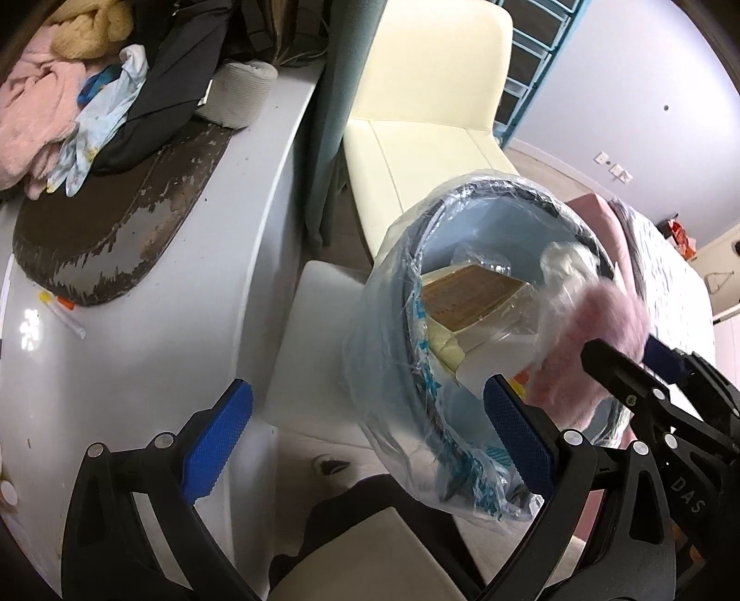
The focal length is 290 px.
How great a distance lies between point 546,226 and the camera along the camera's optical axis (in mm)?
228

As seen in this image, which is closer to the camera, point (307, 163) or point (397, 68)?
point (397, 68)

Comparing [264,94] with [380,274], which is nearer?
[380,274]

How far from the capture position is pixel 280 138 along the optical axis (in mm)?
305

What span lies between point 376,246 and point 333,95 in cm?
27.3

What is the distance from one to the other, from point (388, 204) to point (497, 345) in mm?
356

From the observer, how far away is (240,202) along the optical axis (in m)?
0.266

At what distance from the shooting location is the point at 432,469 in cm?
12.6

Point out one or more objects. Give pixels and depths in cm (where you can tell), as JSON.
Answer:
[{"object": "pen", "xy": [65, 315]}, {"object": "dark mat", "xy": [120, 222]}, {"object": "white counter", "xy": [139, 352], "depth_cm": 20.0}]

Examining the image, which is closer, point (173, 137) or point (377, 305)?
point (377, 305)

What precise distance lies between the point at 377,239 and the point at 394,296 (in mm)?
314

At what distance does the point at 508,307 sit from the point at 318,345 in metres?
0.329

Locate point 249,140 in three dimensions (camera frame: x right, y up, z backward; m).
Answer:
(-0.150, 0.202, -0.295)

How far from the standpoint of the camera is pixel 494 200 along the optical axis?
21.0cm

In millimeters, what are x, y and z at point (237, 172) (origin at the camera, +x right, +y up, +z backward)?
(-149, 147, -277)

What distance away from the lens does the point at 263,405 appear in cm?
40.6

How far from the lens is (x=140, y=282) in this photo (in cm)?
21.8

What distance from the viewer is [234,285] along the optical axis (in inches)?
9.42
